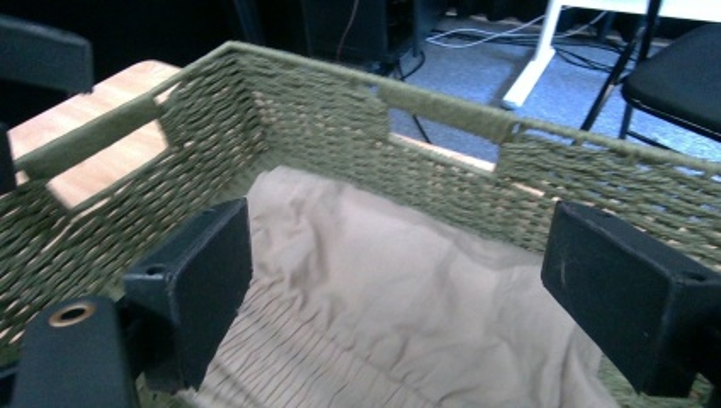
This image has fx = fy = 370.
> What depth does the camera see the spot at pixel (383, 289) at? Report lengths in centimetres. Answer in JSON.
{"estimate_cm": 23.1}
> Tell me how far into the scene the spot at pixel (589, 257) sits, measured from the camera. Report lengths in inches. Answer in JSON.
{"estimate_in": 3.0}
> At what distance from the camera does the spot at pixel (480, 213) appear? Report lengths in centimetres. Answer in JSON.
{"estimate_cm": 26.9}
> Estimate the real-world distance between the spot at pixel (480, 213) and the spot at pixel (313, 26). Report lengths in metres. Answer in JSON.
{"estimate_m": 1.522}
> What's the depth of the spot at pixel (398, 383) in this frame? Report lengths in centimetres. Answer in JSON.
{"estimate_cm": 18.6}
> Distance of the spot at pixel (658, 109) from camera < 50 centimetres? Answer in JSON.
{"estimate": false}
